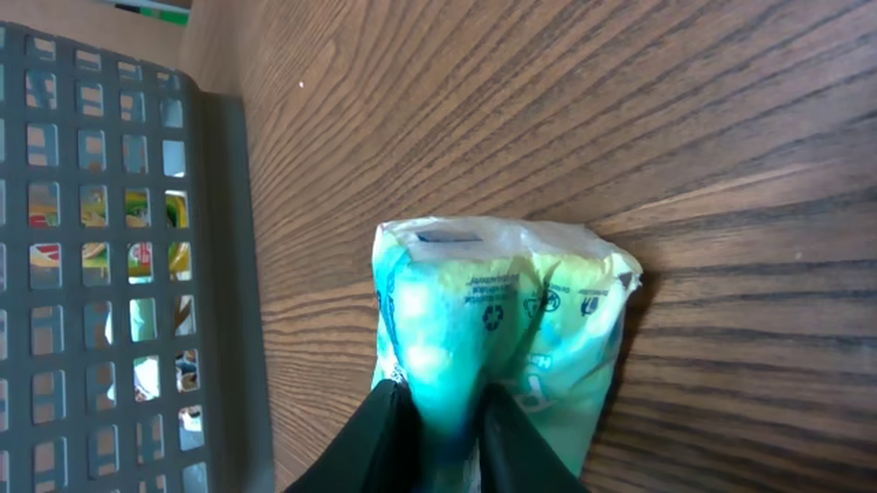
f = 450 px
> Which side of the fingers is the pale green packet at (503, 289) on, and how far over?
13 mm right
